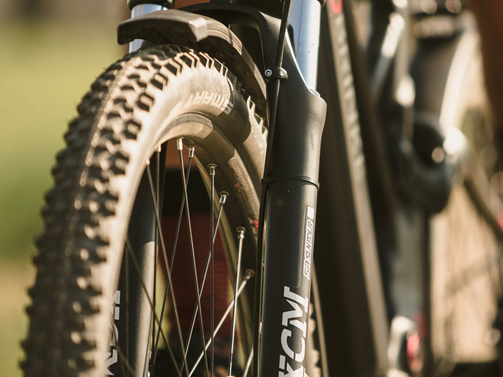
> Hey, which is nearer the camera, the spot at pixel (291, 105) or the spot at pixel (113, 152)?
The spot at pixel (113, 152), by the look of it.
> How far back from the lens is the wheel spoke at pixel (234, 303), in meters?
Close to 1.083 meters.
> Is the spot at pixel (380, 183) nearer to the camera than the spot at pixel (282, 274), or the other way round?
Closer: the spot at pixel (282, 274)
